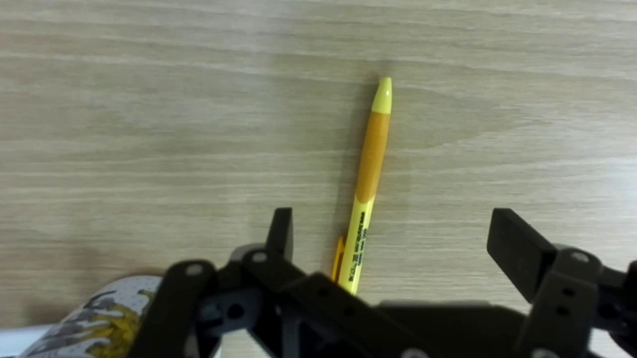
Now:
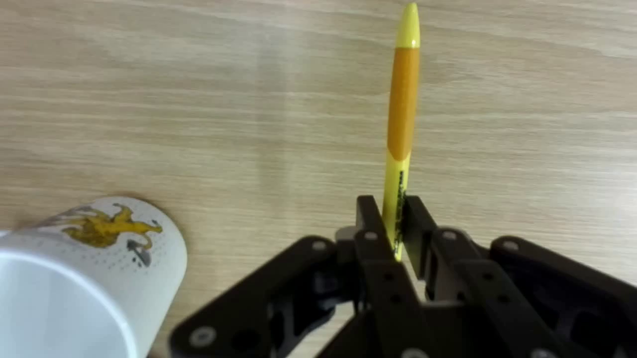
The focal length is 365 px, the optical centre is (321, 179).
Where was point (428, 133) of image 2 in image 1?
[489, 185]
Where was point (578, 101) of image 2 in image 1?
out of view
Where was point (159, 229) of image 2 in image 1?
hidden
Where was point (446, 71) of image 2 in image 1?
[510, 117]
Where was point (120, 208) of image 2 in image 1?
[147, 296]
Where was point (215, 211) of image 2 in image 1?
hidden
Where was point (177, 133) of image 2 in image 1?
[205, 202]
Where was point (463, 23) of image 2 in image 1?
[530, 64]
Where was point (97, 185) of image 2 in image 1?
[115, 263]
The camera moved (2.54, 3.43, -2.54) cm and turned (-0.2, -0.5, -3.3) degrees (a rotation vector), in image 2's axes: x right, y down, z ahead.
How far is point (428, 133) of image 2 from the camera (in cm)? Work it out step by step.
Same point in image 1: (489, 185)
Lens distortion: small
With the camera's turn undone = (489, 185) rotated by (0.2, 0.5, 3.3) degrees = (492, 194)
Disparity in x = 492 − 428 = 64 px
Pixels from centre = 492 − 321 = 171 px
Depth = (focal length × move right − pixels from centre × move ahead) / disparity = (365 × 2.54 − 171 × (-2.54)) / 64 = (927.1 − (-434.34)) / 64 = 1361.44 / 64 = 21.3 cm
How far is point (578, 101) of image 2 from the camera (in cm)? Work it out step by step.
Same point in image 1: out of view, so can't triangulate
Estimated depth ≈ 20.5 cm
